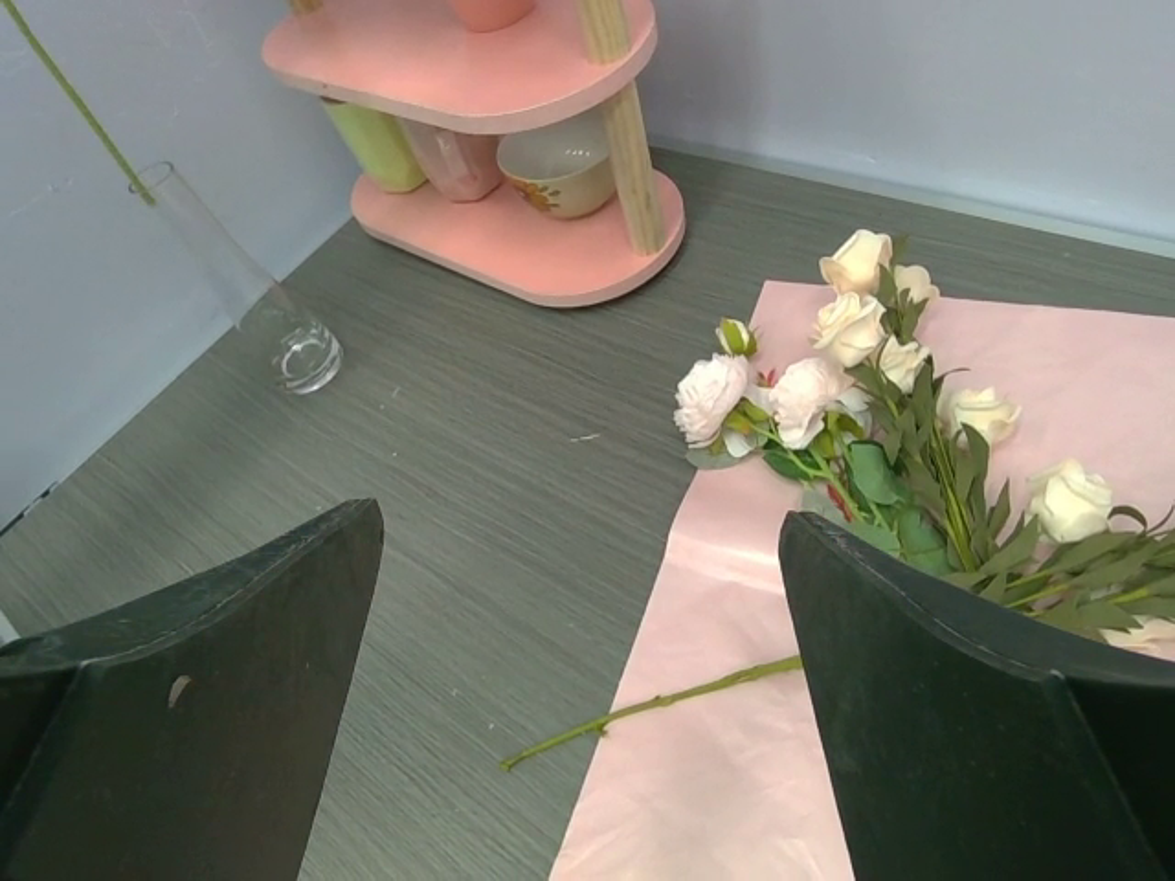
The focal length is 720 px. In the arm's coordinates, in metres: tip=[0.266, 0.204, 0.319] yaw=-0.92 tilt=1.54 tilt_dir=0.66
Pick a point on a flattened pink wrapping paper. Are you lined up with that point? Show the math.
Flattened pink wrapping paper: pixel (772, 735)
Where the gripper would land if lowered vertically: (724, 810)
Gap right in the image ≈ 0.031 m
Gap up in the image ≈ 0.037 m
Image right, in the arm's axes = (cos(yaw), sin(yaw)) = (cos(-0.92), sin(-0.92)) = (0.606, -0.796)
Image up, in the arm's axes = (-sin(yaw), cos(yaw)) = (0.796, 0.606)
Move = gap right × image right + gap up × image up = 0.031 × (0.606, -0.796) + 0.037 × (0.796, 0.606) = (0.048, -0.002) m
New position = tip + move = (0.266, 0.204) + (0.048, -0.002) = (0.314, 0.202) m
Distance to move = √(0.048² + (-0.002)²) = 0.048 m
Lined up (within 0.02 m)? 0.048 ≥ 0.02, so no
